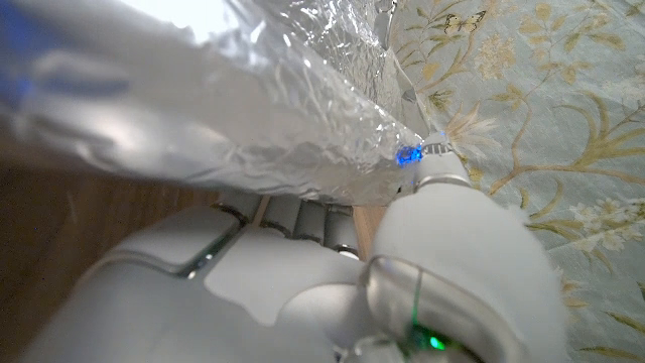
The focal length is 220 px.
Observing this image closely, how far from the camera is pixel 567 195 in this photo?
0.37m

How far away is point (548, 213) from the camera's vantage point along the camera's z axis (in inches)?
15.03

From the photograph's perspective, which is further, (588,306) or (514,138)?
(514,138)

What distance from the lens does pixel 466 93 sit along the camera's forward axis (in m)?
0.49

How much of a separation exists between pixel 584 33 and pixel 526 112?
0.481 ft

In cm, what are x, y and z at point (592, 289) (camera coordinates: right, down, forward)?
(40.2, 14.1, 34.0)

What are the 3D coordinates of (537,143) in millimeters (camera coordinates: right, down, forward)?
(380, -76, 404)

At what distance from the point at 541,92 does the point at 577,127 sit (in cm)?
8.2

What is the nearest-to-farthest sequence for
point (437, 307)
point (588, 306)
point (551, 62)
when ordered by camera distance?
1. point (437, 307)
2. point (588, 306)
3. point (551, 62)

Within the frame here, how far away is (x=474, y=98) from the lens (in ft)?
1.57

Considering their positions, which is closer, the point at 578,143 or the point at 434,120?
the point at 578,143

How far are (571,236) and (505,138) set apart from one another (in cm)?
18.3

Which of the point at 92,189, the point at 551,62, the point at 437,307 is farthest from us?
the point at 551,62

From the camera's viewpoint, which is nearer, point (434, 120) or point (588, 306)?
point (588, 306)

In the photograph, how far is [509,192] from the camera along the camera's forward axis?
0.42 m

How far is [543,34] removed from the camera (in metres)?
0.43

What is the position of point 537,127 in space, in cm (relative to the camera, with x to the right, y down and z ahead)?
(38.3, -10.3, 40.7)

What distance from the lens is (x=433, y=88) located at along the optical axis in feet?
1.76

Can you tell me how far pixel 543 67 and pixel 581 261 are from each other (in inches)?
12.68

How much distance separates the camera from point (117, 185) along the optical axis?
11.8 cm

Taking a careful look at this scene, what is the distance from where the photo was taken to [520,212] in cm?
40.2

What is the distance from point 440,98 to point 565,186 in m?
0.28

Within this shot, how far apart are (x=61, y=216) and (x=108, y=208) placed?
16 mm
